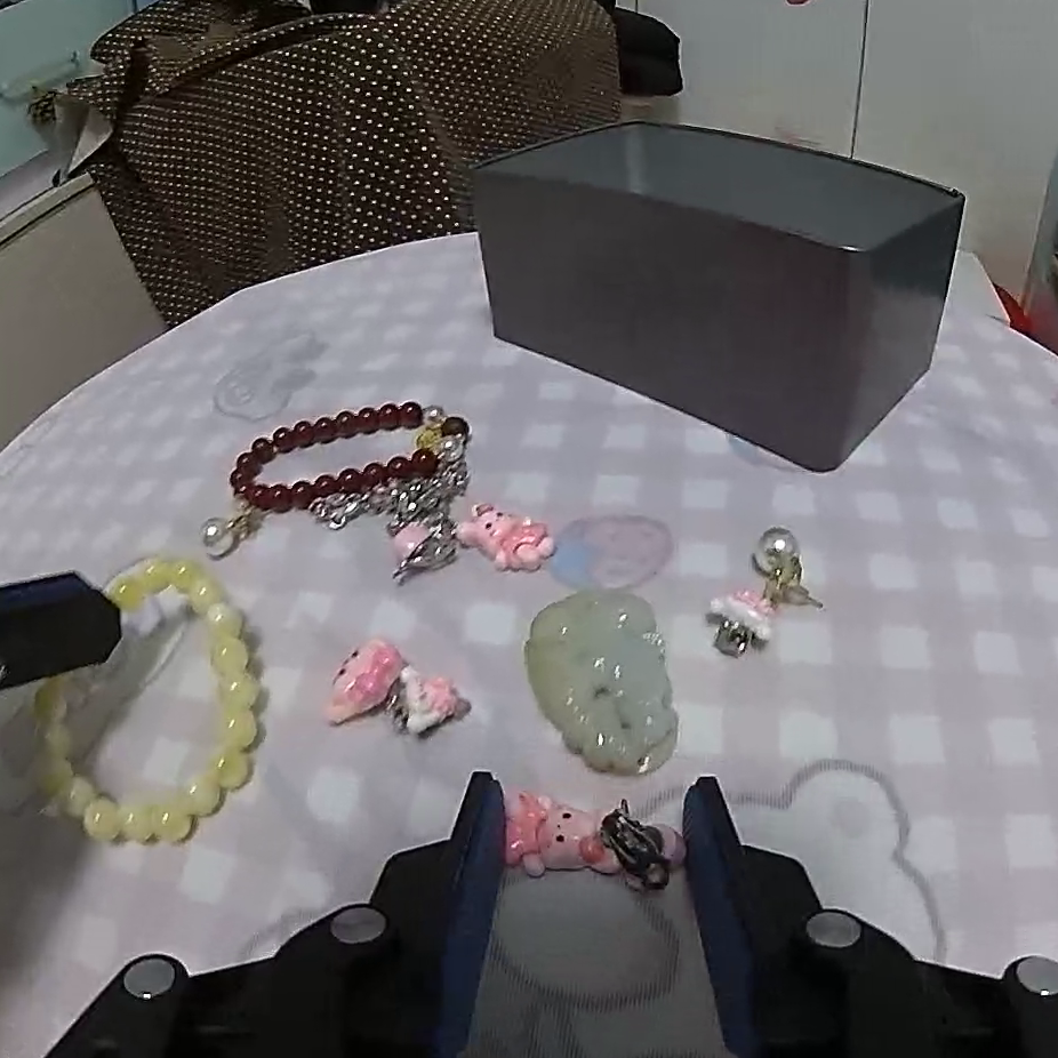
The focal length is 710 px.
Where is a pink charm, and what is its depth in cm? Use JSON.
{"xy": [506, 539], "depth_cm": 17.5}
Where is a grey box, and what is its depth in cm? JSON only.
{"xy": [760, 286], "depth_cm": 16.2}
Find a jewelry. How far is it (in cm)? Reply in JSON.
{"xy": [417, 487], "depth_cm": 19.3}
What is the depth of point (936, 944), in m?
0.11
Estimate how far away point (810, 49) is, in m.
0.86
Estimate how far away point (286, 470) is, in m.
0.21
